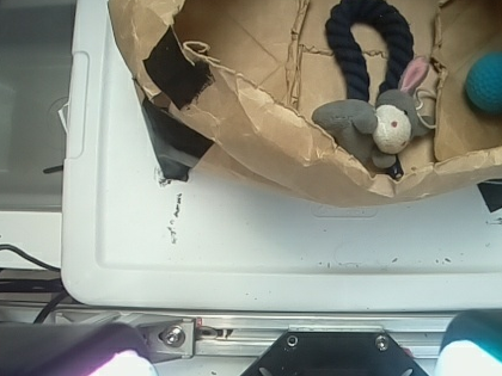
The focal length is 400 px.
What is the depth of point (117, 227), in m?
0.281
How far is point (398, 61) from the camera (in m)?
0.271
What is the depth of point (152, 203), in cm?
28.1
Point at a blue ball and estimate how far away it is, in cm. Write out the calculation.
Pixel: (497, 81)
Edge pixels: (497, 53), (497, 113)
Span in pixels = 113 - 53 = 60 px
True span ≈ 4.0 cm
Distance = focal length · true span / span in pixels = 400 · 4.0 / 60 = 26.7 cm
